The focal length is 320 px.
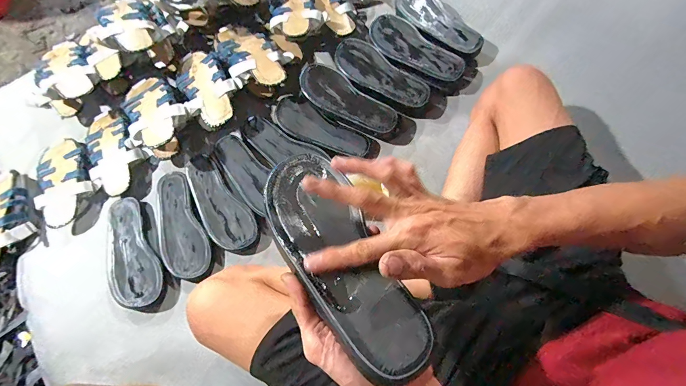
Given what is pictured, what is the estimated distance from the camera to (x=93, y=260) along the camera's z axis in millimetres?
636

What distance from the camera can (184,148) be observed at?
0.71 metres

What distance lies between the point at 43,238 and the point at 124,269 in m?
0.22

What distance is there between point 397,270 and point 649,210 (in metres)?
0.27

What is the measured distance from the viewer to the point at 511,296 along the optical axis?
408 millimetres

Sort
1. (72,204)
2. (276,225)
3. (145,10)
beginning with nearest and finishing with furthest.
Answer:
1. (276,225)
2. (72,204)
3. (145,10)

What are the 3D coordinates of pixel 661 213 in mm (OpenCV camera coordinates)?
(307, 20, 311)

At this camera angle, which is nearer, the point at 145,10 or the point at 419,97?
the point at 419,97

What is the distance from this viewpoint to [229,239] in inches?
25.28

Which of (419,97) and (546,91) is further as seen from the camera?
(419,97)

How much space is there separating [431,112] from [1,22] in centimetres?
117.1

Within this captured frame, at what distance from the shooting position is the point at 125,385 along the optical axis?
0.56m

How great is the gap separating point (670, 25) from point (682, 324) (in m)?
0.55

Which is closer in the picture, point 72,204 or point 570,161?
point 570,161

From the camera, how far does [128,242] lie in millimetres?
634

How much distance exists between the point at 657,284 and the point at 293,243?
675mm

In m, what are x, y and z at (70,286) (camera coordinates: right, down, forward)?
(-0.520, 0.178, 0.615)

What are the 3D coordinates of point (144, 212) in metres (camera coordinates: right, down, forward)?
(-0.413, 0.042, 0.672)

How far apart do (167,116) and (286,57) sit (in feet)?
0.95

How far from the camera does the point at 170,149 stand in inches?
27.47

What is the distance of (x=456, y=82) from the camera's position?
71.1cm

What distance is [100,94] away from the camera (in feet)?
2.56

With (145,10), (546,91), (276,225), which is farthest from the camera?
(145,10)
